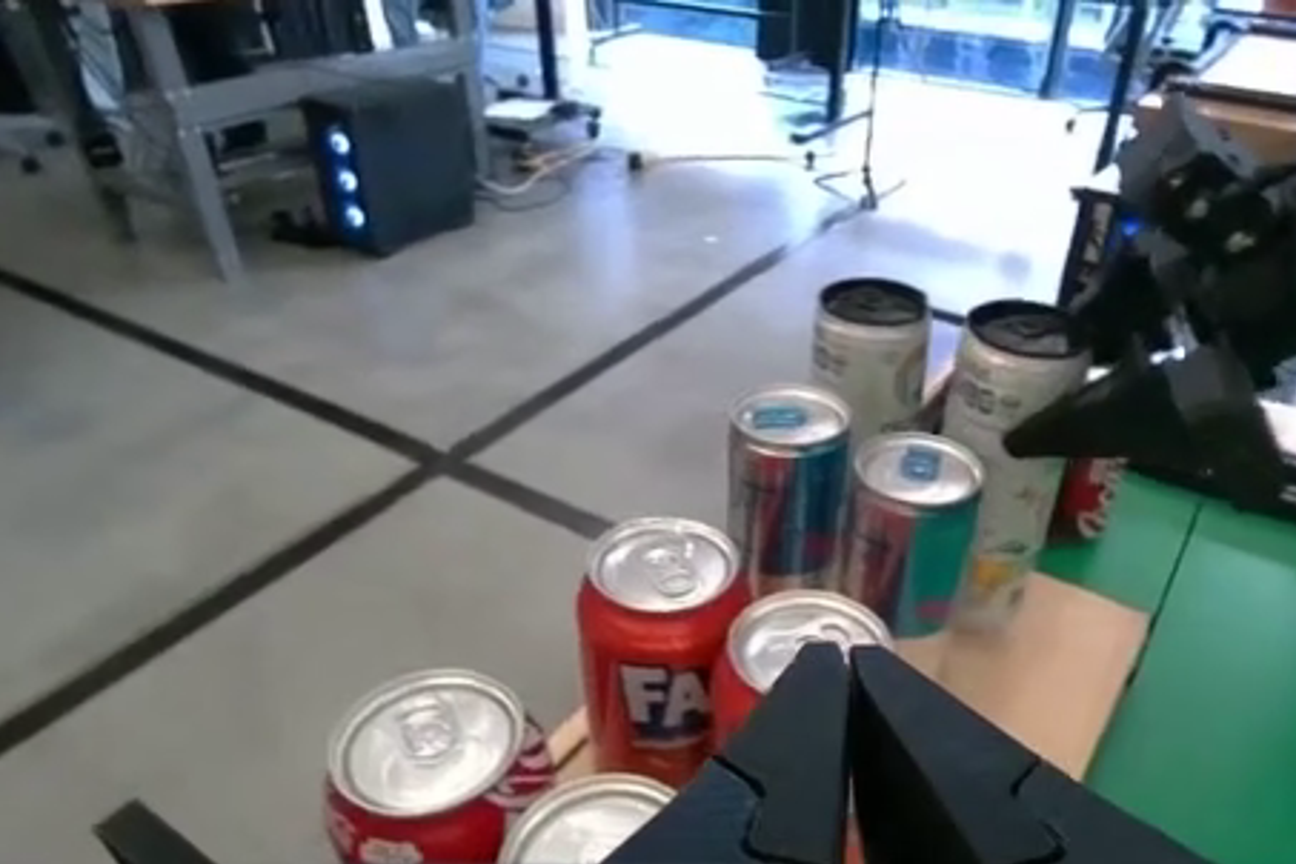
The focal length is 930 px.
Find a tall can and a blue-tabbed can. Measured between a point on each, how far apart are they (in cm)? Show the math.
Tall can: pixel (665, 596), depth ~ 32.1 cm
Blue-tabbed can: pixel (916, 473), depth ~ 37.0 cm
Offset in the image plane ~ 10.6 cm
Depth offset = 37.0 - 32.1 = 4.9 cm
Straight-line distance = sqrt(offset in the image plane**2 + depth offset**2) = sqrt(10.6**2 + 4.9**2) = 11.7 cm
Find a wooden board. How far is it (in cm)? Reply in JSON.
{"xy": [1039, 676], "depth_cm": 47.0}
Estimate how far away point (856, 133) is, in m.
4.16
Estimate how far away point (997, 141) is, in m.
4.25
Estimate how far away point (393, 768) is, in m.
0.25
